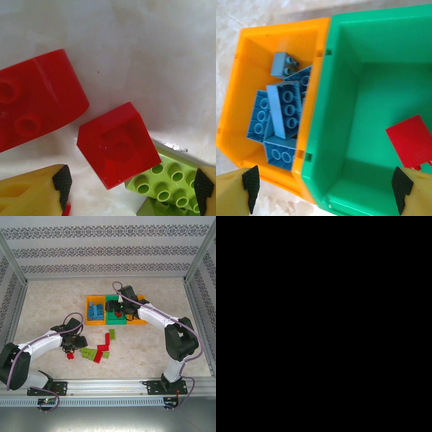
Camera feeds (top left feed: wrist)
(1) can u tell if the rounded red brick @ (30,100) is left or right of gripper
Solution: left
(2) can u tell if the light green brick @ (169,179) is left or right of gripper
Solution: right
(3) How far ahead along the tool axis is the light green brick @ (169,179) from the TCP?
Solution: approximately 0.6 inches
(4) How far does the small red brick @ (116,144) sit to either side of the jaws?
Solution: 0.3 inches left
